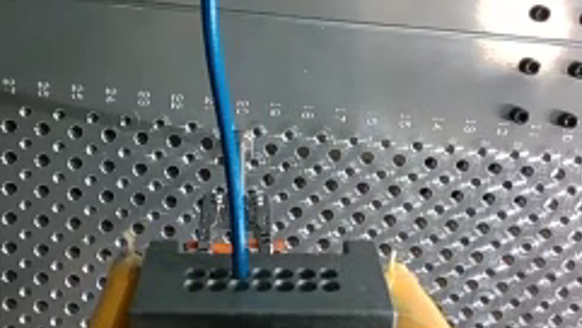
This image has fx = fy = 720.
What depth does the camera see the surface at (380, 162) at? (in inches) Answer: 17.9 in
does the camera sit more than 40 in from the surface at (66, 264)
Reply YES or NO. Answer: NO
In this picture, how far from the camera is the surface at (508, 203)? (in inches) Answer: 18.4 in
does the camera sit more than 7.5 in from the surface at (455, 170)
Reply YES or NO. Answer: YES
How far off is the surface at (160, 56) from the surface at (508, 203)? (in inches) Answer: 9.3 in
what's the real distance the surface at (66, 264) to the surface at (334, 136)
(in inches) Answer: 7.5 in
If I drew a straight line from the surface at (455, 170) to the surface at (90, 80), how long would it be? (in inches) Answer: 9.1 in
Looking at this photo, what's the depth of the surface at (334, 136)? (in inches) Answer: 17.7 in
